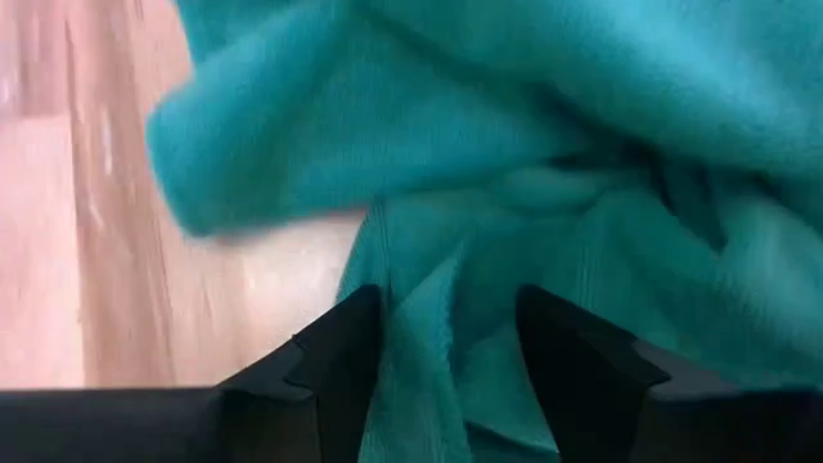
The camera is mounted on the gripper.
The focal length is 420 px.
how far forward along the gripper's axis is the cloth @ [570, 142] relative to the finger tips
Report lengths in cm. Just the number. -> 1.9
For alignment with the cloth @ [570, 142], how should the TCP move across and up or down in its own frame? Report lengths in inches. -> right 1.3 and up 1.6
